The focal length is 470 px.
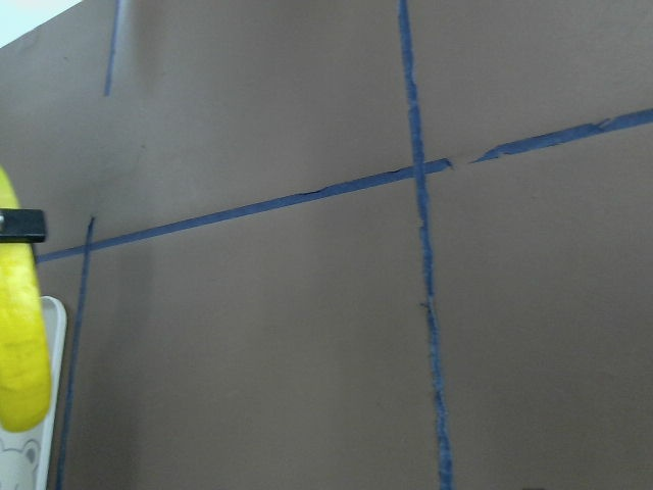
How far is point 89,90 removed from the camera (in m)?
0.636

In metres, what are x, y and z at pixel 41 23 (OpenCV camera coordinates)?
(-0.459, -0.352, 0.753)

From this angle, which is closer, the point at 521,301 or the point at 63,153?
the point at 521,301

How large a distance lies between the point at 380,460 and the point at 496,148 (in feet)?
0.813

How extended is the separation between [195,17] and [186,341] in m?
0.384

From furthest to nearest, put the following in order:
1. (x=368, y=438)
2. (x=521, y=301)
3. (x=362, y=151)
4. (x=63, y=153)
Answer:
(x=63, y=153) > (x=362, y=151) > (x=368, y=438) > (x=521, y=301)

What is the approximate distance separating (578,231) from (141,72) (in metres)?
0.528

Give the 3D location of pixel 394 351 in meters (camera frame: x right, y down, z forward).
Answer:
(0.050, 0.082, 0.357)

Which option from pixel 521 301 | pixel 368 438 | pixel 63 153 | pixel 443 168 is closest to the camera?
pixel 521 301

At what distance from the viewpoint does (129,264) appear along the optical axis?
51.5cm

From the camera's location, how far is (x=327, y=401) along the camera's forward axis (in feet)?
1.222

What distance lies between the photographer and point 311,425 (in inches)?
14.71

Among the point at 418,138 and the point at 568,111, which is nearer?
the point at 568,111

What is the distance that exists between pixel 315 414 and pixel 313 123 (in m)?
0.259

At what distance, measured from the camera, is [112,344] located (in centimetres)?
49.7

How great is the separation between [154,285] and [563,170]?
392 mm

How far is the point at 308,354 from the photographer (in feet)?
1.279

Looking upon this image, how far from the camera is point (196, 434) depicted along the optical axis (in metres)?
0.421

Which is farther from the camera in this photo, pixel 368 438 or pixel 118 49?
pixel 118 49

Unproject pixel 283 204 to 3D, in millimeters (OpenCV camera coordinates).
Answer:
(-42, -36, 439)

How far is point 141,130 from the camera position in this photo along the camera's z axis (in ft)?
1.845

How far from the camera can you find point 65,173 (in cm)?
61.4

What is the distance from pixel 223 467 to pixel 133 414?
0.396ft
